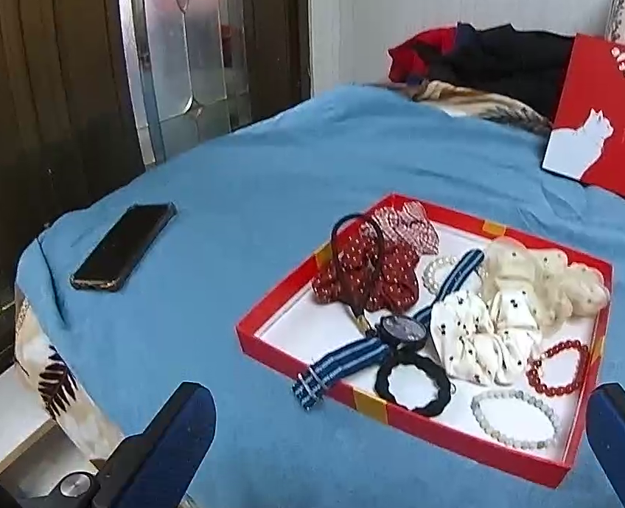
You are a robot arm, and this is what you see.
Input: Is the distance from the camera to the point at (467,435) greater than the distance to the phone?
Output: Nope
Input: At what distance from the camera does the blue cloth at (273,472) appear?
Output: 28.4 centimeters
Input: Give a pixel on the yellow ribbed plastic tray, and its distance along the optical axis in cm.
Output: No yellow ribbed plastic tray visible
